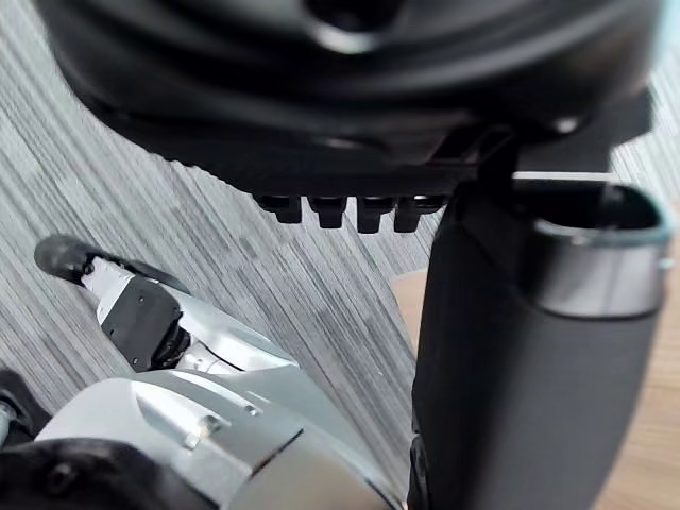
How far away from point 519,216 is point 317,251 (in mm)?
621

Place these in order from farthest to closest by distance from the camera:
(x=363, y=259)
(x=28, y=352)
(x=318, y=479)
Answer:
(x=363, y=259)
(x=28, y=352)
(x=318, y=479)

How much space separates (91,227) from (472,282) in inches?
24.29

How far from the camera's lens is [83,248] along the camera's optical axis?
16.39 inches

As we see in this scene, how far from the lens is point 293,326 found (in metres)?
0.611

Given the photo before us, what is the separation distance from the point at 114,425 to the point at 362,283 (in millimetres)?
612

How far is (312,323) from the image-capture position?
0.629 m

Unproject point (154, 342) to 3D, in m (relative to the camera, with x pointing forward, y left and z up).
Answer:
(0.283, 0.177, -0.063)

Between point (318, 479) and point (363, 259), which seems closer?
point (318, 479)

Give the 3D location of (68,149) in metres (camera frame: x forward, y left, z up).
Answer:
(0.486, 0.440, 0.190)

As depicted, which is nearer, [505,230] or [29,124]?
[505,230]

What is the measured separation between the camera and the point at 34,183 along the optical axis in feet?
1.522

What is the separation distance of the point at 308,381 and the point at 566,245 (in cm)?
17.6

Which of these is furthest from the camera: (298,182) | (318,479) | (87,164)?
(87,164)

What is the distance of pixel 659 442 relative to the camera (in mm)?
322

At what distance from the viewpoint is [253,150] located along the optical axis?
0.158ft

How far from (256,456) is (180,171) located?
0.592m

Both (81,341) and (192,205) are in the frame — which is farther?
(192,205)

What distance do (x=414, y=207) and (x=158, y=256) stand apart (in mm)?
542

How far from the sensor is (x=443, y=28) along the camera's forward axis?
34 millimetres

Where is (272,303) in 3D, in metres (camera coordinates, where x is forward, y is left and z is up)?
(0.599, 0.153, -0.060)

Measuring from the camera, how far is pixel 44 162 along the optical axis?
1.544 ft

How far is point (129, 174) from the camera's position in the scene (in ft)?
1.703
